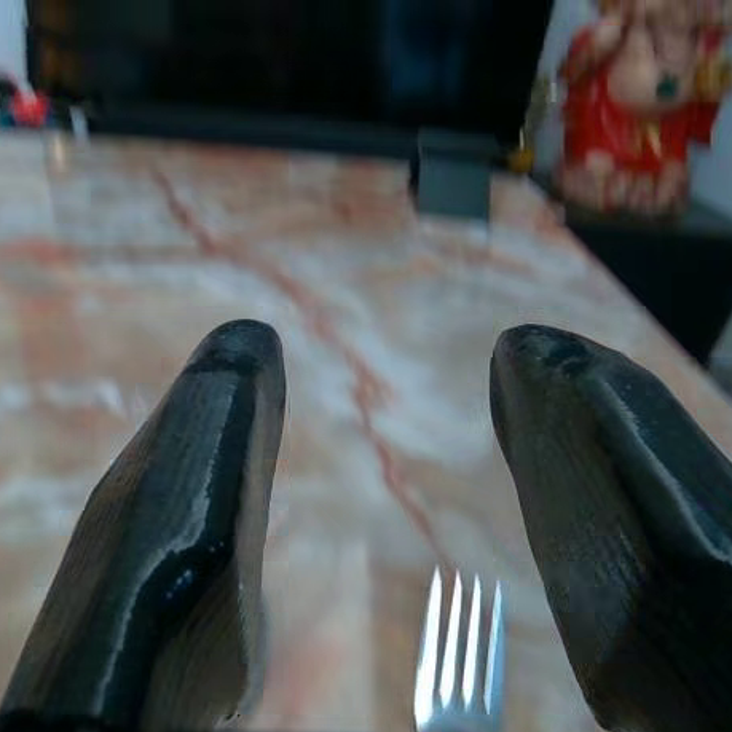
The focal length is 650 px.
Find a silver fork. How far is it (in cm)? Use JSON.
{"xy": [460, 670], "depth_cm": 18.0}
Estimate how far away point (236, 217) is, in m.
0.517
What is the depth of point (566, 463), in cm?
7.3
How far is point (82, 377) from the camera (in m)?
0.298
